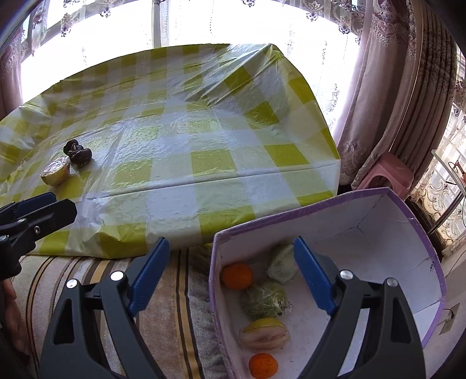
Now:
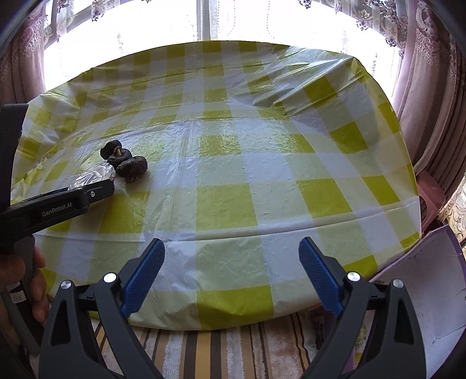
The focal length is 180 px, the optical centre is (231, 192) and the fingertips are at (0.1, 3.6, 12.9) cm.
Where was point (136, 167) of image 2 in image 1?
[82, 155]
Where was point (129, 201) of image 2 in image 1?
[78, 179]
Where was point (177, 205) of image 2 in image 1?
[104, 177]
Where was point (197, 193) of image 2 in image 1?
[118, 168]
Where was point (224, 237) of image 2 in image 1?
[126, 193]
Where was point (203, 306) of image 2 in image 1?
[102, 235]
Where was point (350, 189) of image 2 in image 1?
[244, 155]
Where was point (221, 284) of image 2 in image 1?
[116, 221]
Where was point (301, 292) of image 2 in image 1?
[167, 228]
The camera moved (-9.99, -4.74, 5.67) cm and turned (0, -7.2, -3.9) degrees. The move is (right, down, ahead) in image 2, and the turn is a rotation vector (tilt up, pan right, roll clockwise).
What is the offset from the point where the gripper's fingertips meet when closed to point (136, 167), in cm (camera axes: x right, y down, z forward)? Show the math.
Match in image 1: (82, 155)
Lens distortion: too large to triangulate
Estimated depth ≈ 19.0 cm
Right of the camera ≈ -11.3 cm
Down from the camera ≈ -2.9 cm
From the fingertips = (right, down, depth) - fingertips = (-11.3, -2.9, 19.0) - (0.1, 3.6, 12.9) = (-11.4, -6.5, 6.1) cm
Would the fingertips close on that exact spot? no
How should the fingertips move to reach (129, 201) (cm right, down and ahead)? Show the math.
Match in image 1: (78, 179)
Lens distortion: too large to triangulate
Estimated depth ≈ 18.2 cm
Right of the camera ≈ -11.7 cm
Down from the camera ≈ 1.1 cm
From the fingertips = (right, down, depth) - fingertips = (-11.7, 1.1, 18.2) - (0.1, 3.6, 12.9) = (-11.8, -2.5, 5.3) cm
Would the fingertips close on that exact spot? no
